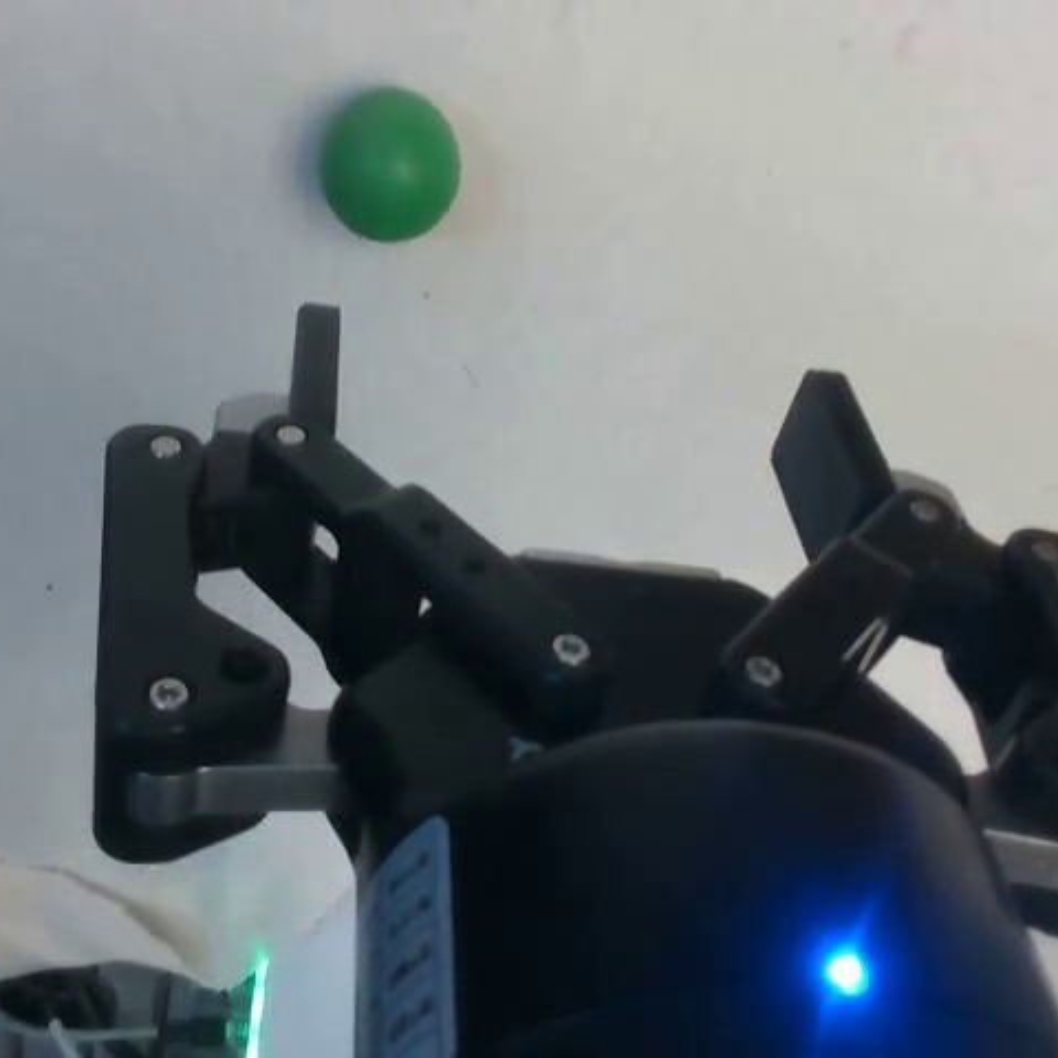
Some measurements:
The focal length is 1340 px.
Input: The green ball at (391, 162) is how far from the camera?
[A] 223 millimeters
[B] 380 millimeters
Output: B
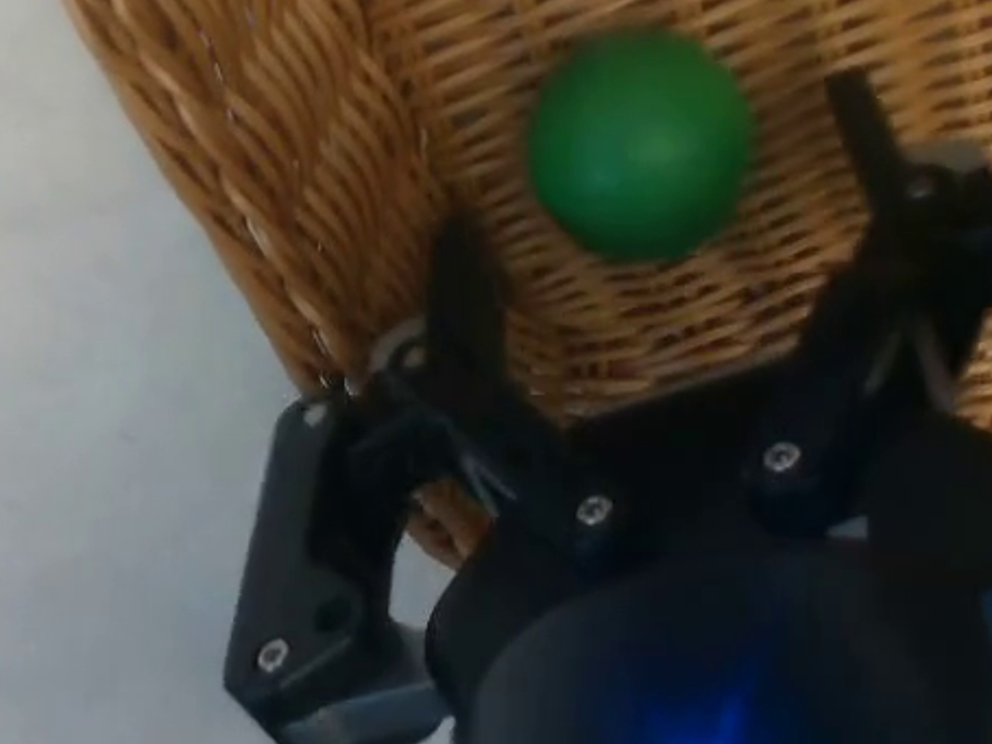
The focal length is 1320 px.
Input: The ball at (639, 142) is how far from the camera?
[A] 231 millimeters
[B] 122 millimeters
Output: A
